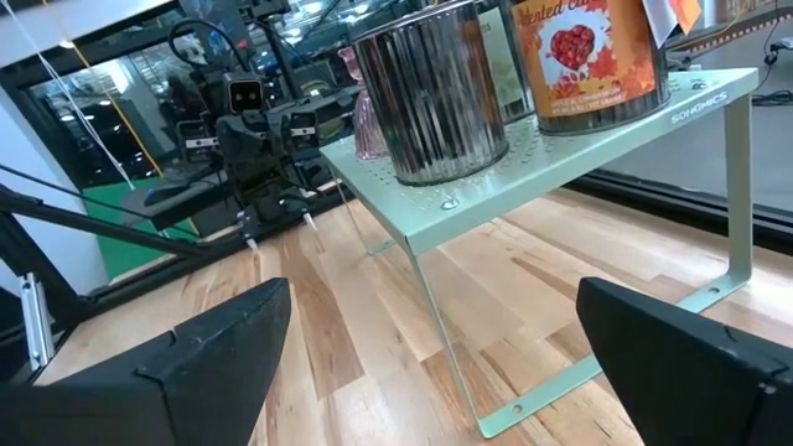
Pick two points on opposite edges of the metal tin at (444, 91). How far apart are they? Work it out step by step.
Real size ≈ 6.9 cm
Edges: (377, 114), (491, 76)
Size in pixels = √((491 − 377)² + (114 − 76)²) = 120 px
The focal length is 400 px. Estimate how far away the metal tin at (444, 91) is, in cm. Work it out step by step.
Distance = focal length × real size / size in pixels = 400 × 6.9 / 120 = 23.0 cm
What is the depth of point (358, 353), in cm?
36.5
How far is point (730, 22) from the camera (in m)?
3.556
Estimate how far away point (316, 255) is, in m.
0.586
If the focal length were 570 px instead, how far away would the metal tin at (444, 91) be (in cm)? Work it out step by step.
Distance = focal length × real size / size in pixels = 570 × 6.9 / 120 = 32.8 cm
